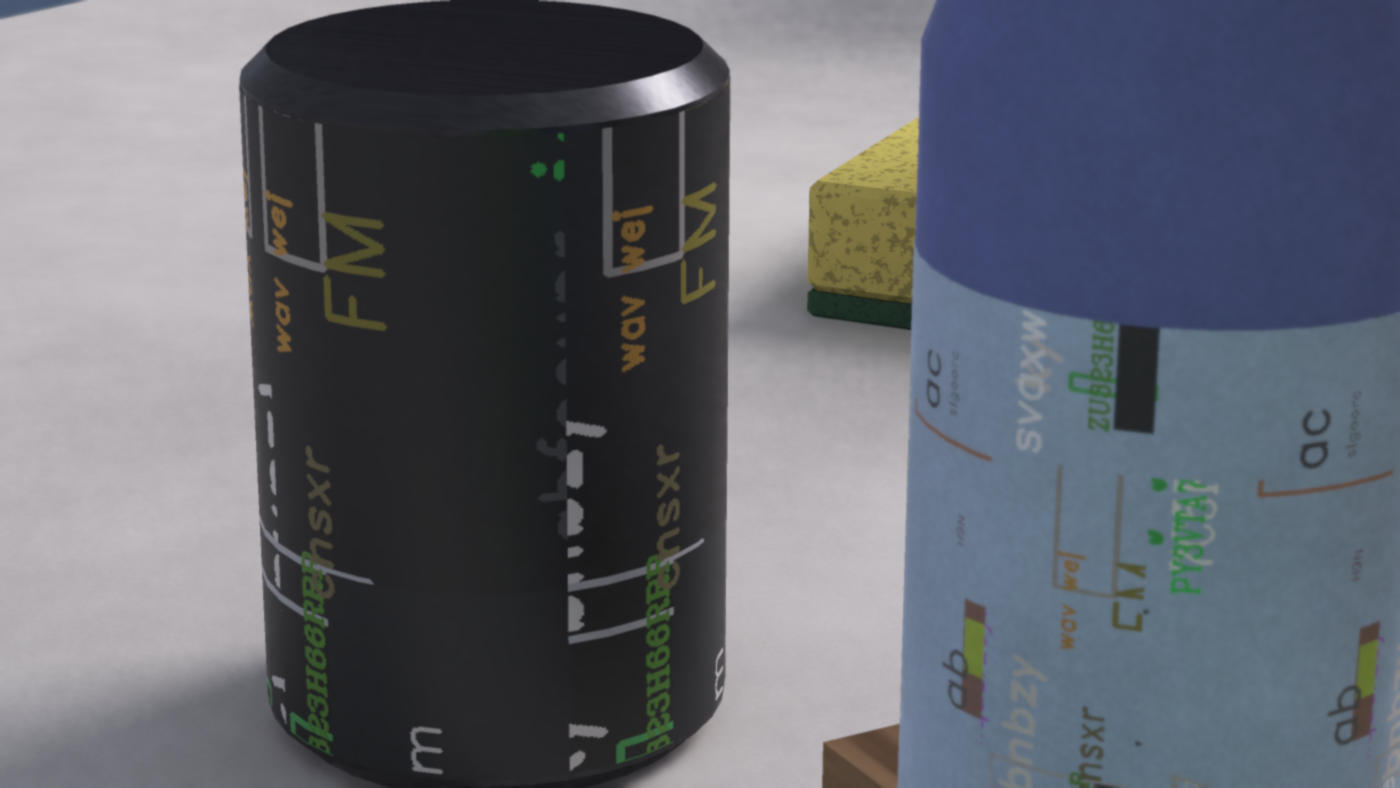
<question>Is the can seen at (x=490, y=387) less than 0.6m out from the lens?</question>
<answer>yes</answer>
<question>What distance is point (x=1211, y=35) from the camera at, in metres? Reply in plain English.</question>
<answer>Point (x=1211, y=35) sits about 0.295m away.</answer>
<question>Find the distance between point (x=651, y=102) and the camera. I need it in metres. Reply in plain English.</question>
<answer>Somewhere near 0.426m.</answer>
<question>Work out how far the can seen at (x=490, y=387) is from point (x=577, y=691). I need it in metres. Reply in plain English.</question>
<answer>That's roughly 0.051m.</answer>
<question>For my depth test, please say which of point (x=1251, y=329) and point (x=602, y=447) is the farther object. Reply in plain English.</question>
<answer>Point (x=602, y=447) is farther.</answer>
